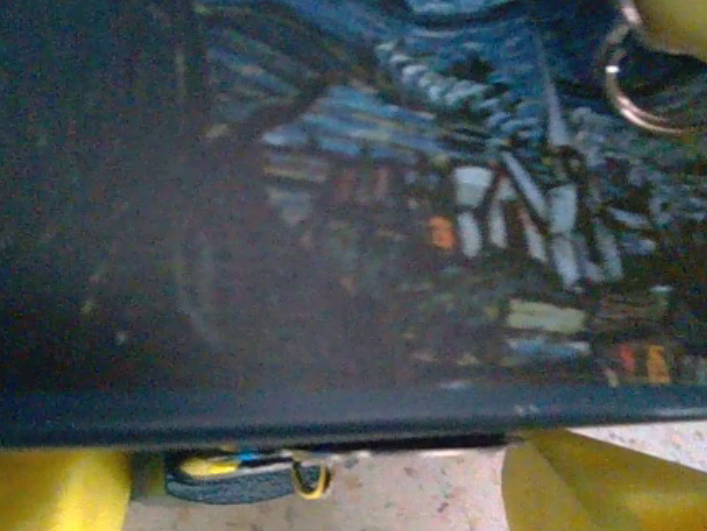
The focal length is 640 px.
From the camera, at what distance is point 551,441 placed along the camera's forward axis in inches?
3.38

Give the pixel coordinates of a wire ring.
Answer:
[676, 101]

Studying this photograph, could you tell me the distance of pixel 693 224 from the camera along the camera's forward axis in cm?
6.5

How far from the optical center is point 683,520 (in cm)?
7.5

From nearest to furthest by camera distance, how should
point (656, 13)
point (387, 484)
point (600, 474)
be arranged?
point (656, 13), point (600, 474), point (387, 484)

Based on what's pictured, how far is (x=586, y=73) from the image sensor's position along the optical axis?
63 mm

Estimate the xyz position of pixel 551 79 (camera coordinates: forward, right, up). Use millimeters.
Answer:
(61, 19, 18)

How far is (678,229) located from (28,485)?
0.073m

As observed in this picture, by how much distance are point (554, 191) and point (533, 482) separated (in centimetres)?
4.6

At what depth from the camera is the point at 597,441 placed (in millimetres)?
87

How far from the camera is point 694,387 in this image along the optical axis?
0.192 feet

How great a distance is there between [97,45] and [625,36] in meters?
0.048

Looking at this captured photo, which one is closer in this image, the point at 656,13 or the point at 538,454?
the point at 656,13

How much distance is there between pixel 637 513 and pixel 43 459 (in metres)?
0.068

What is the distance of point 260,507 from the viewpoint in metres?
0.113

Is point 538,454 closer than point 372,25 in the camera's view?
No

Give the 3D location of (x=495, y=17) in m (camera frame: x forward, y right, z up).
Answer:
(0.059, 0.013, 0.023)

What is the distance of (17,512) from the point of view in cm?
6.5
